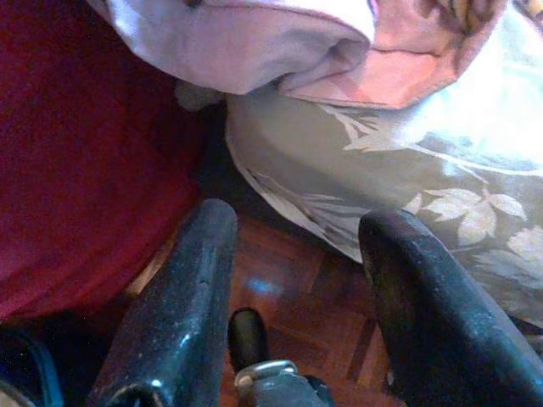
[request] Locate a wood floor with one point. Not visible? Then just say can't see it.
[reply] (296,298)
